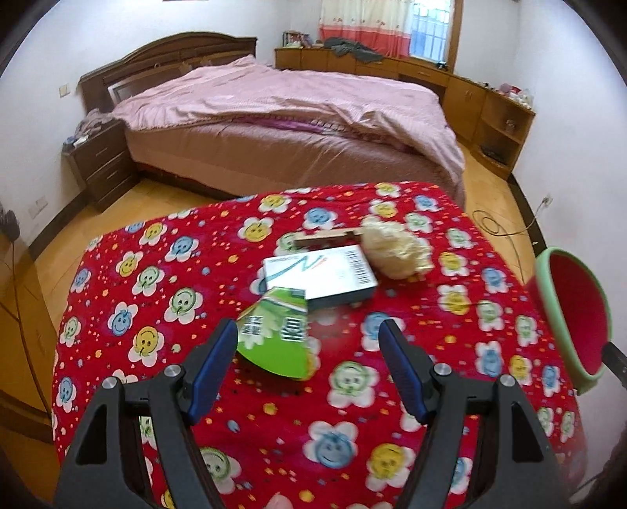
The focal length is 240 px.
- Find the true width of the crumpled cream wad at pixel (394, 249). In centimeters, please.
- Approx. 4.7 cm.
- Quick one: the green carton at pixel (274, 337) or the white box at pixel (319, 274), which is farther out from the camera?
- The white box.
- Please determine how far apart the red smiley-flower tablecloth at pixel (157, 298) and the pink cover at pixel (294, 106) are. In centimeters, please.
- Approx. 82.4 cm.
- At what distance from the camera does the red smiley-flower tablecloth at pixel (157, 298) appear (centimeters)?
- Approx. 19.8 cm.
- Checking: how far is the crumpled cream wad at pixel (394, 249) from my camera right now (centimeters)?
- Approx. 19.6 cm.
